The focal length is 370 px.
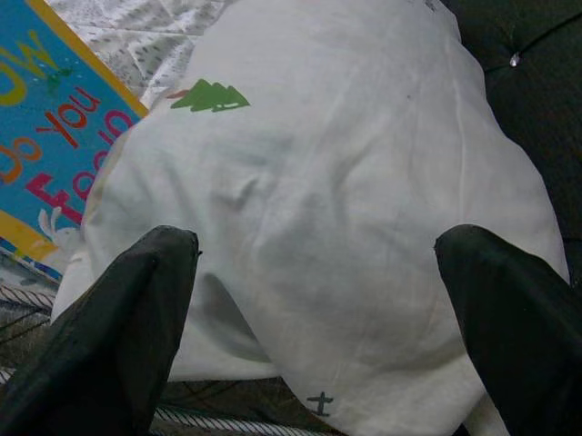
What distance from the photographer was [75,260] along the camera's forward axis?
235 millimetres

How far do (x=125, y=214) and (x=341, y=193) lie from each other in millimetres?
128

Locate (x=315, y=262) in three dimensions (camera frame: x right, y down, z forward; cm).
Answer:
(1.3, 2.7, 20.1)

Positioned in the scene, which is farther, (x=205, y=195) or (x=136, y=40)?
(x=136, y=40)

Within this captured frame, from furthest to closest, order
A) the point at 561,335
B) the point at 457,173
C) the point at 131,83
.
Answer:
the point at 131,83
the point at 457,173
the point at 561,335

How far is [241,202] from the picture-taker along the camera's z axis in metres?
0.20

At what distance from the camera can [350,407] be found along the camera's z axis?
223mm

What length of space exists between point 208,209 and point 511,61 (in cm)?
41.7

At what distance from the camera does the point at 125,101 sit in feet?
1.06

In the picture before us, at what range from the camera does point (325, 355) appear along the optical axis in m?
0.21

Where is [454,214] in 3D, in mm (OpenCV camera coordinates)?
(94, 1, 212)

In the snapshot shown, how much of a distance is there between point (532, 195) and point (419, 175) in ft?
0.32

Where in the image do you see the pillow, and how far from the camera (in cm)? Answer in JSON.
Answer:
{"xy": [318, 209], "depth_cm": 20.3}

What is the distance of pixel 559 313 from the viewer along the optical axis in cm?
6.2

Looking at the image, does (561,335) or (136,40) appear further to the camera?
(136,40)

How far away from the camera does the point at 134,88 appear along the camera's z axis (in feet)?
1.27

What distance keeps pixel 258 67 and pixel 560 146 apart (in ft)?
0.92

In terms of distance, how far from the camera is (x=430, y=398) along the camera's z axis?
225 mm
